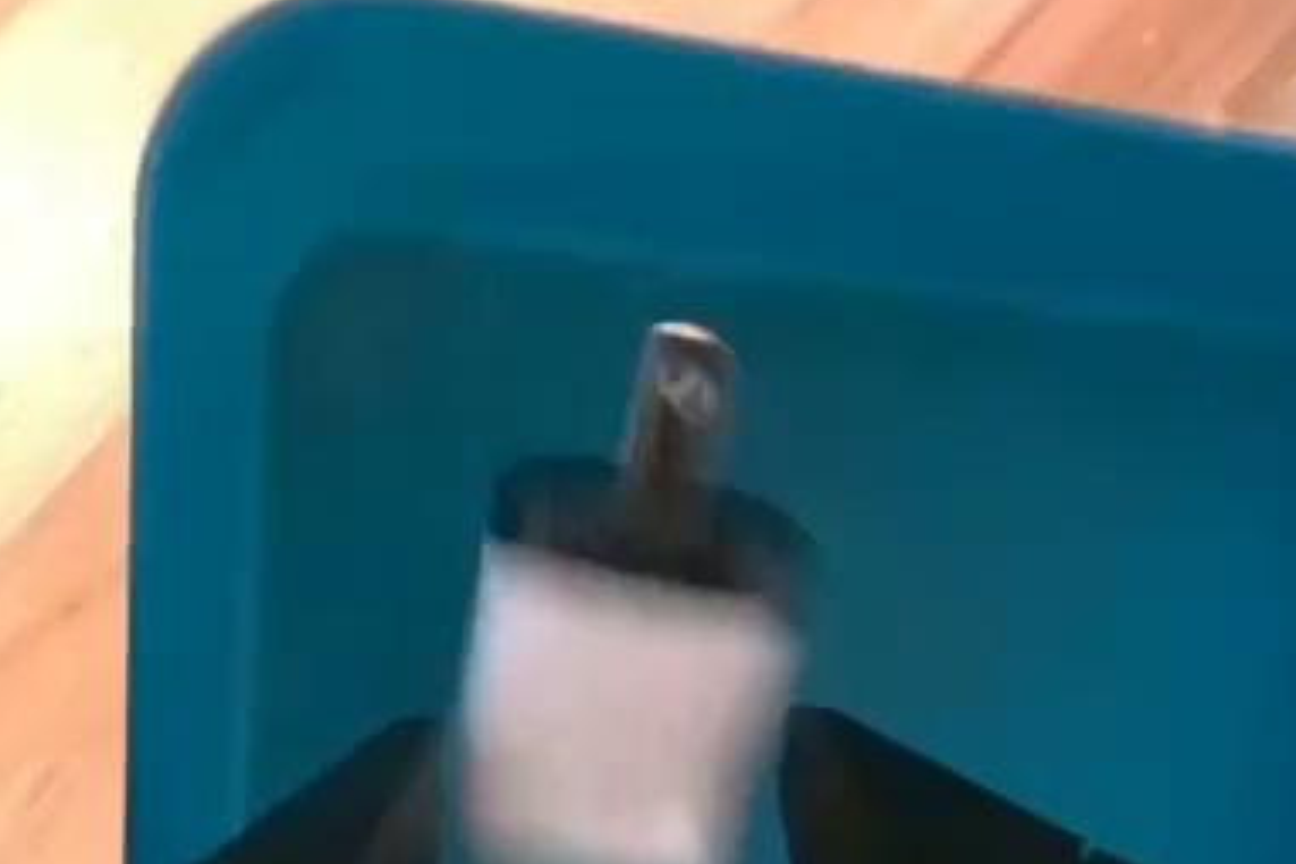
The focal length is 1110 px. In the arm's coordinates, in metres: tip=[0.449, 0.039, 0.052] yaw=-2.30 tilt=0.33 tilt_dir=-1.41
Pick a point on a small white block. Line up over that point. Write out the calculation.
Small white block: at (617, 695)
Spot straight below the gripper: (626, 760)
Offset right in the picture ≈ -0.004 m
Offset up in the picture ≈ 0.009 m
Picture right, in the arm's axes = (cos(yaw), sin(yaw)) = (cos(-2.30), sin(-2.30)) = (-0.666, -0.746)
Picture up, in the arm's axes = (-sin(yaw), cos(yaw)) = (0.746, -0.666)
Move = offset right × picture right + offset up × picture up = -0.004 × (-0.666, -0.746) + 0.009 × (0.746, -0.666) = (0.009, -0.003) m
Goal = tip + move = (0.449, 0.039) + (0.009, -0.003) = (0.458, 0.036) m
Distance to move = √(0.009² + (-0.003)²) = 0.009 m
Lined up before moving (within 0.02 m)? 0.009 < 0.02, so yes
